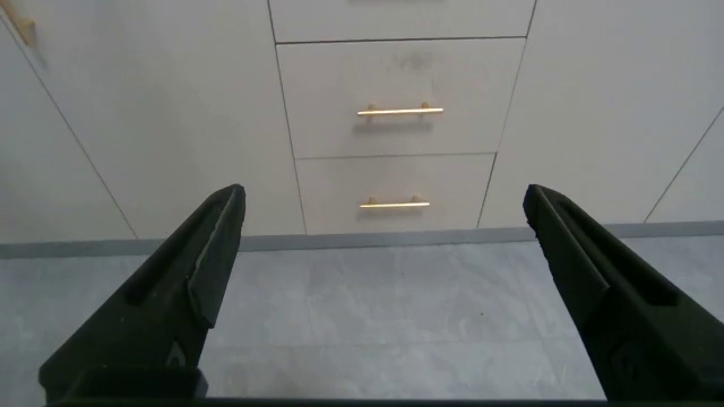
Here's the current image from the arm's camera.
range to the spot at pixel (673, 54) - 582 millimetres
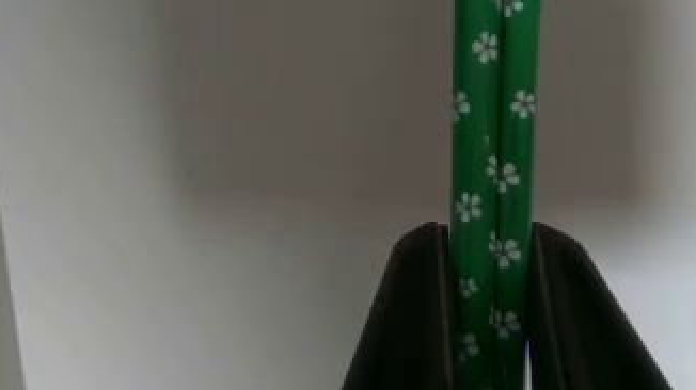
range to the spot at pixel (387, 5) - 144 millimetres
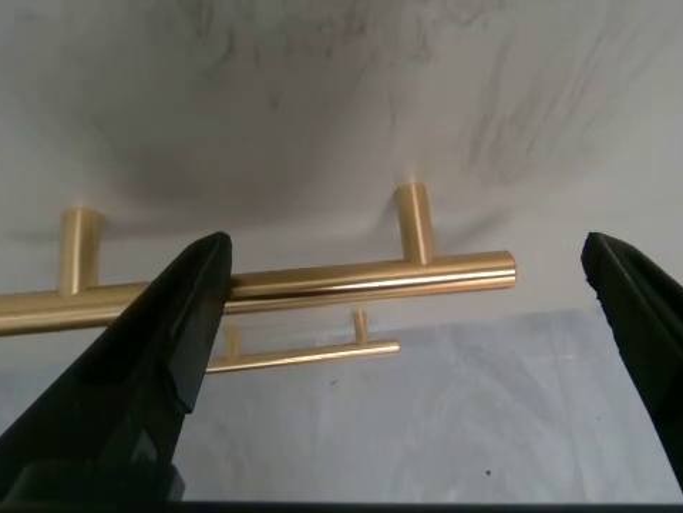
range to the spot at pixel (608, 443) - 490 millimetres
